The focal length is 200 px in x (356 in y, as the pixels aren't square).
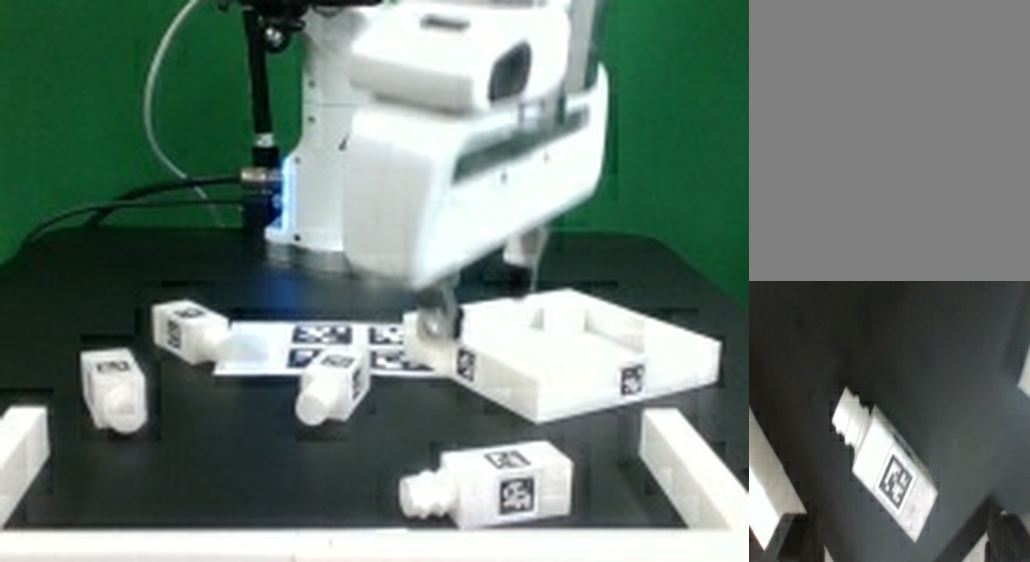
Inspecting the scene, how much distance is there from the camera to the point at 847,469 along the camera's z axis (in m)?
0.18

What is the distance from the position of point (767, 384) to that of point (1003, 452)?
216 mm

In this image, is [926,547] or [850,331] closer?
[850,331]

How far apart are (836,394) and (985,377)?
5.31 inches

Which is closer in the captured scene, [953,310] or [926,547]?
[953,310]

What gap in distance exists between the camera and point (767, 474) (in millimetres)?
157

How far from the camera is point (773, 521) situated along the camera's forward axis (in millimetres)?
152

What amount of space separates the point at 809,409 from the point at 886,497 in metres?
0.08

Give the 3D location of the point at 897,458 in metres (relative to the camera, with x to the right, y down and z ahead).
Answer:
(0.005, 0.017, 0.152)

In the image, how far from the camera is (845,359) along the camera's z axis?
0.17 m

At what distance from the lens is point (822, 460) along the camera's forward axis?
178mm

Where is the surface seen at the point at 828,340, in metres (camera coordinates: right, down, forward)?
(-0.053, -0.037, 0.167)

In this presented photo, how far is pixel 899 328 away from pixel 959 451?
0.09 m

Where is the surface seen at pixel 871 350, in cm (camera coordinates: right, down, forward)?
(-1.7, -3.3, 17.1)

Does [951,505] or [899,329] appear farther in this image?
[951,505]

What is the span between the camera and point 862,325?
0.17m

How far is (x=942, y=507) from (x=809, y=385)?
137 mm

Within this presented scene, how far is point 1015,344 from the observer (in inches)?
7.14

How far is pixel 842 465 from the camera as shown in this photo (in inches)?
7.06

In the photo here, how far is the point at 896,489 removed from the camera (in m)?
0.15

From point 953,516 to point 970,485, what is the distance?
0.02m
